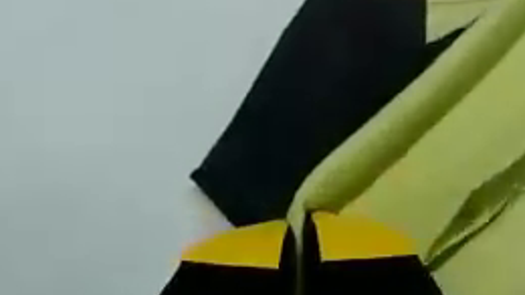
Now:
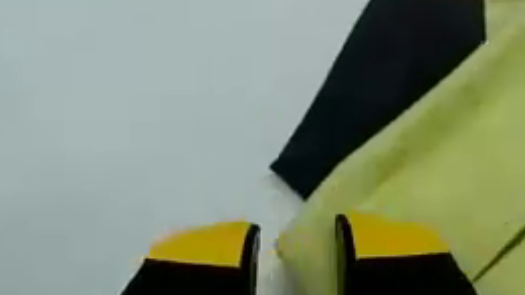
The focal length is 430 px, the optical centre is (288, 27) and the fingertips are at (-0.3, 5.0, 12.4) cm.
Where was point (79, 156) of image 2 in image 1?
[29, 157]
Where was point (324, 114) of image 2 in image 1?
[251, 119]
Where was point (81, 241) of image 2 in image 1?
[32, 243]
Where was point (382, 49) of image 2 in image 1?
[317, 52]
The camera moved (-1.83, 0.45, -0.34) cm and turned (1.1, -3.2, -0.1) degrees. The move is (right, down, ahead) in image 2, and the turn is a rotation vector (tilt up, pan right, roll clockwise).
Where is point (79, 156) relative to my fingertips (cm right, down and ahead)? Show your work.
In image 1: (29, 157)
Lens distortion: too large to triangulate
Depth by eye ~ 18.8 cm
Right of the camera ~ -10.3 cm
Down from the camera ~ 6.4 cm
From the fingertips = (right, down, depth) - fingertips = (-10.3, 6.4, 18.8) - (-0.3, 5.0, 12.4) = (-10.0, 1.4, 6.4) cm
Between the fingers? no
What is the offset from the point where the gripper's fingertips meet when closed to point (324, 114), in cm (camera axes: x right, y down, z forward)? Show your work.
In image 1: (251, 119)
Lens distortion: small
Corrected for the turn = (251, 119) rotated by (-1.1, 3.2, 0.1) degrees = (275, 127)
Parallax in x = 275 - 324 = -49 px
Pixels from centre = 275 - 288 = -13 px
Depth = (focal length * move right - pixels from centre * move ahead) / parallax = (430 * (-1.83) - (-13) * (-0.34)) / (-49) = (-786.9 - 4.42) / (-49) = -791.32 / (-49) = 16.1 cm
Right of the camera = (x - centre x) * depth / focal length = (324 - 288) * 16.1 / 430 = 1.3 cm
Down from the camera = (y - centre y) * depth / focal length = (114 - 27) * 16.1 / 430 = 3.3 cm
From the fingertips = (right, down, depth) - fingertips = (1.3, 3.3, 16.1) - (-0.3, 5.0, 12.4) = (1.6, -1.7, 3.7) cm
Between the fingers? no
